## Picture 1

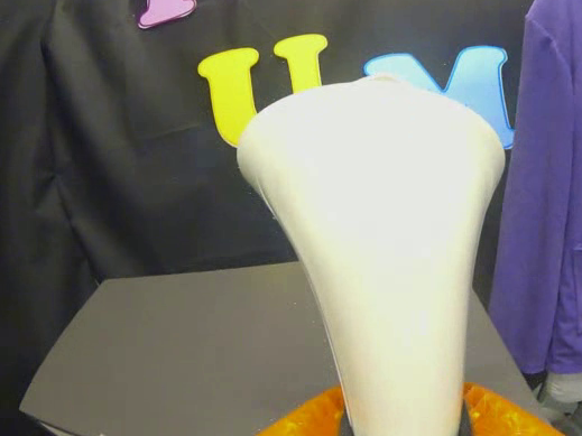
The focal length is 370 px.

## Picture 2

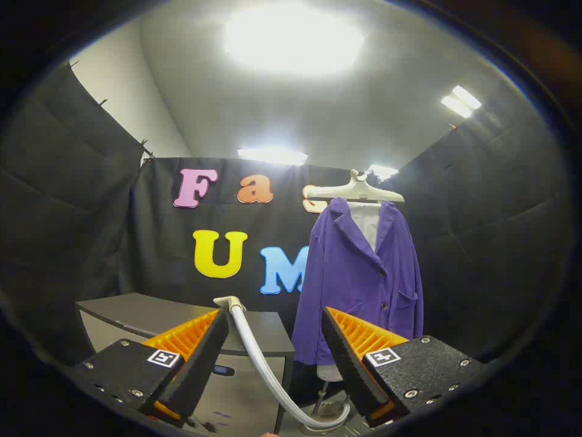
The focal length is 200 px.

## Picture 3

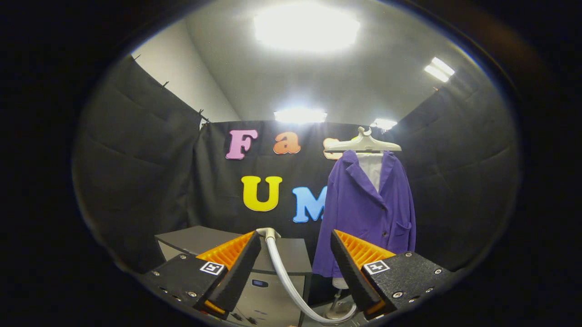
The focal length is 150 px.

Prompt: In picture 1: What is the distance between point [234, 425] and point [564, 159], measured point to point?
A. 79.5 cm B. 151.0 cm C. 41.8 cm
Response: C

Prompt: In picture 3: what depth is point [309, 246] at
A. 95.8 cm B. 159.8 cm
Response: A

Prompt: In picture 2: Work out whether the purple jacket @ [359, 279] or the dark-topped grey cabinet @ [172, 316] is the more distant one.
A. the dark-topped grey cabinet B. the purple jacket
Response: B

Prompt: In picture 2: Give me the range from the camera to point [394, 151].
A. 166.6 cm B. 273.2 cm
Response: B

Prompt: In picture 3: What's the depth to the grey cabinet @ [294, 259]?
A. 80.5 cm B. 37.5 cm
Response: B

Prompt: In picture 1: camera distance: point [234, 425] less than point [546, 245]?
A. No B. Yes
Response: B

